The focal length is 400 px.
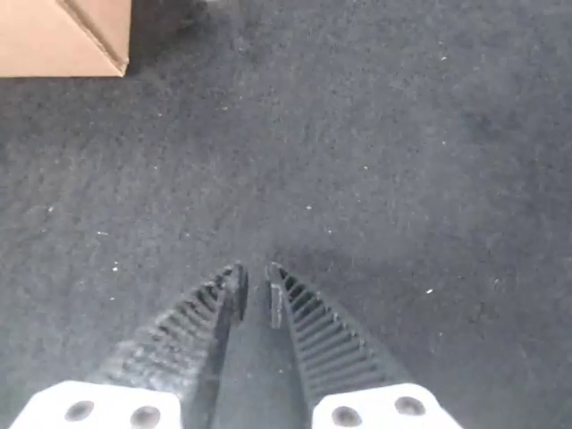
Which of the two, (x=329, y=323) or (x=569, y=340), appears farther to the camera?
(x=569, y=340)

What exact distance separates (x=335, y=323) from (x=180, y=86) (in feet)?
0.317

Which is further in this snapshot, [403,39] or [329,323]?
[403,39]

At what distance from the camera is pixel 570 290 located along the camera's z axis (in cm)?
13.4

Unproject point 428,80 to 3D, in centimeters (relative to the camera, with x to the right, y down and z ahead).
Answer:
(5.3, -4.7, 14.7)

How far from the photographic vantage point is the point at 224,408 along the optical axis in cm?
12.9

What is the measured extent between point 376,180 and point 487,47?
6.5 centimetres

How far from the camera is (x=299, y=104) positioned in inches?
5.57

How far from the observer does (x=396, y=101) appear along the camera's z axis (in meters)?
0.142

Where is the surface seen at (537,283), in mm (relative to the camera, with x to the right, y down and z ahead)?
(85, 24, 135)

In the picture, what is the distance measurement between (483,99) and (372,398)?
0.376 feet

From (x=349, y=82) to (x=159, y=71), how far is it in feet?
0.223

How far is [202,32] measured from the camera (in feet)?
0.480

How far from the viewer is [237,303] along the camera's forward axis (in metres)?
0.113

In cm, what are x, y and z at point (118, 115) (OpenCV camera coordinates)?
(-5.7, -3.3, 14.4)

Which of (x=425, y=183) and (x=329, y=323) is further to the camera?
(x=425, y=183)

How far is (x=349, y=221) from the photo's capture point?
13.5cm

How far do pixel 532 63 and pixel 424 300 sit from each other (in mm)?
93

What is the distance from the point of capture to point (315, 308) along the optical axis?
0.107 m

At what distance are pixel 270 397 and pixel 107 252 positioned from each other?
0.234 feet

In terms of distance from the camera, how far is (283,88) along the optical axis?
142mm
